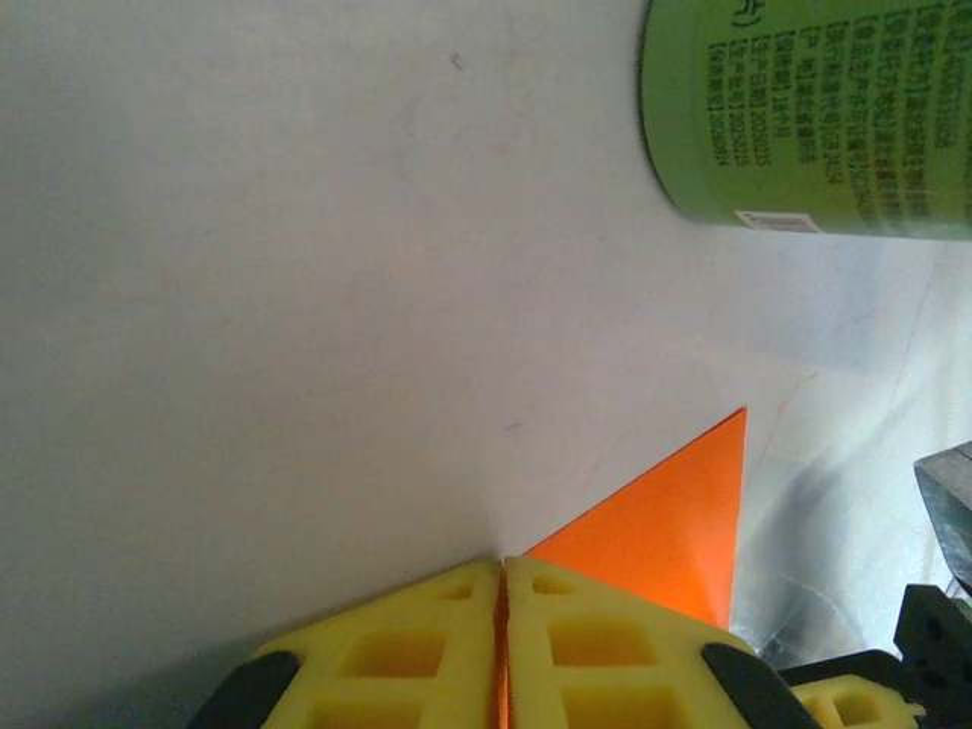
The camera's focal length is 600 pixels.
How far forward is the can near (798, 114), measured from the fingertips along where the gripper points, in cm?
Roughly 1.2 cm ahead of the tips.

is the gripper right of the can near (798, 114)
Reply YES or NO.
NO.

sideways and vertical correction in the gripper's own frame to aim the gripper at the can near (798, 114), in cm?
It's 3.7 cm right and 6.8 cm up in the gripper's frame.

